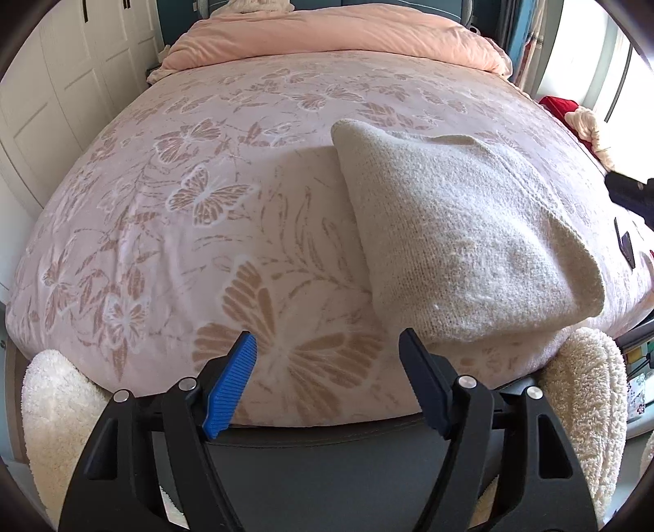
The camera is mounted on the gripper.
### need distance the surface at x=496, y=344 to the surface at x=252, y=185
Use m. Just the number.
0.300

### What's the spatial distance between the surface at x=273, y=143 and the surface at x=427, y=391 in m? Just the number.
0.337

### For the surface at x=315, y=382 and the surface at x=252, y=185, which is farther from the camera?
surface at x=252, y=185

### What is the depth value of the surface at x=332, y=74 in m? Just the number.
0.500

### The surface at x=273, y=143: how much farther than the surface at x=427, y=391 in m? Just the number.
0.236

